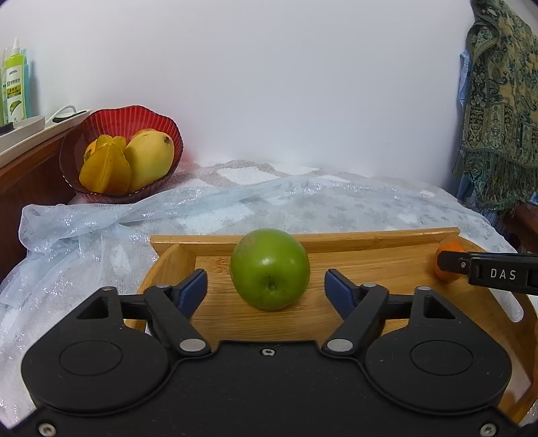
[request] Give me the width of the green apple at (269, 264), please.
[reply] ~2.1 in
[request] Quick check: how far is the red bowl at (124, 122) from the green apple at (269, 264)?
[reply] ~16.5 in
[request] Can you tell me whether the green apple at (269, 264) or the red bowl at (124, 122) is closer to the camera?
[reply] the green apple
